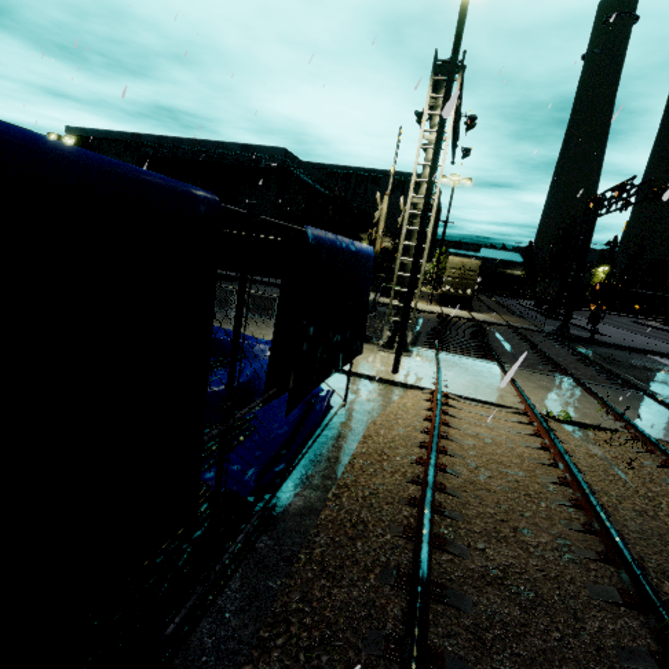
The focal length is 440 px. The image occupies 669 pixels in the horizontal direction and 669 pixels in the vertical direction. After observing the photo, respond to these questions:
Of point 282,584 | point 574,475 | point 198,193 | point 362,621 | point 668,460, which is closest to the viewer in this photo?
point 198,193

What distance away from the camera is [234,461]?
5768 millimetres

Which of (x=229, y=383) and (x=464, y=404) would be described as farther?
(x=464, y=404)

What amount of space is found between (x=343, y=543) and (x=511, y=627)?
1633 mm

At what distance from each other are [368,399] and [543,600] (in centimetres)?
573

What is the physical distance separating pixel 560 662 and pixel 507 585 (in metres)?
0.79

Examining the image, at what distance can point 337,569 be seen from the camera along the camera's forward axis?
414 cm

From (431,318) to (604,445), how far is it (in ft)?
62.6

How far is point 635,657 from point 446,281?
34.4 meters

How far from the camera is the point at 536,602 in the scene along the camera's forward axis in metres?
4.09

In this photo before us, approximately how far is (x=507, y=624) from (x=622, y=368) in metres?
20.8

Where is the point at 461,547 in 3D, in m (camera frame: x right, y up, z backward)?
(1.34, -2.24, -4.69)

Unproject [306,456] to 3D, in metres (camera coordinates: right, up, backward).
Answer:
(-0.42, -1.81, -6.53)

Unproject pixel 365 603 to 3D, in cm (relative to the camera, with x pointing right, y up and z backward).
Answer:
(26, -227, -373)

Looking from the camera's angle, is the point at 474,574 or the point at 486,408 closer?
the point at 474,574

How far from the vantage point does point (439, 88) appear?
13111 mm

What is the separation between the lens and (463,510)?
5460 mm

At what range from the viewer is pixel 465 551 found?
183 inches

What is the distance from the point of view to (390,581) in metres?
3.97

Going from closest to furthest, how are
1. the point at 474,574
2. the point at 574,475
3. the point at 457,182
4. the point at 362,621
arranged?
the point at 362,621, the point at 474,574, the point at 574,475, the point at 457,182

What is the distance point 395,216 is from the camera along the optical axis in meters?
64.3

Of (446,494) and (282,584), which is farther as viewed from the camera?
(446,494)

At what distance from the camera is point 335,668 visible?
3.11 m
